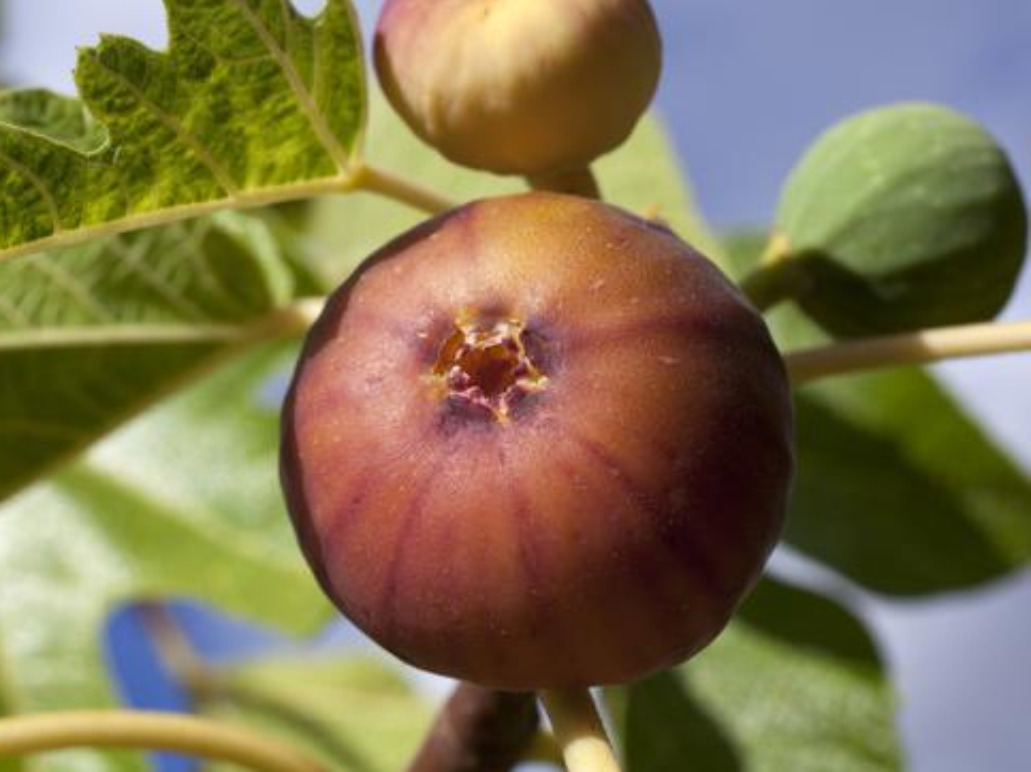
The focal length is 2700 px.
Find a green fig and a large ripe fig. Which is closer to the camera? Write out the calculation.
Green fig: at (899, 224), depth ≈ 31.2 cm
Large ripe fig: at (538, 444), depth ≈ 24.5 cm
Compare the depths: 24.5 < 31.2
Closer: large ripe fig
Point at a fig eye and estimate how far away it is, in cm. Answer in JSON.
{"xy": [487, 365], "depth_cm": 25.1}
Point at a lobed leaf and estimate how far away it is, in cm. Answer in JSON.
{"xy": [152, 131], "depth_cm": 28.9}
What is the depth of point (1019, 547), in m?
0.399
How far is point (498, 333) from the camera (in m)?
0.252
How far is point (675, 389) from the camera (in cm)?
24.8
